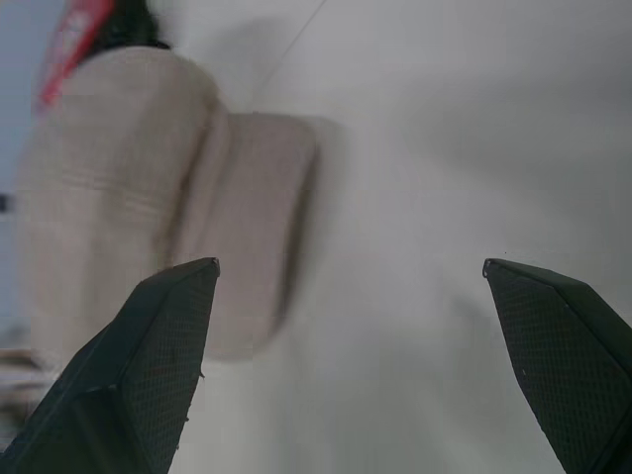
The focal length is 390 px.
How far into the scene is the surface at 182,325, counting from the camera?
A) 0.08 m
B) 0.13 m
A
At what distance from the camera does the surface at 296,308 appear?
A) 0.70 m
B) 0.22 m
C) 0.39 m
D) 0.12 m
B
In this picture, how far from the camera is the surface at 554,367?
A) 0.02 m
B) 0.04 m
C) 0.07 m
C
Find the distance between the surface at 286,48 and the camera.
A) 0.71 m
B) 0.31 m
C) 0.20 m
D) 0.46 m
B
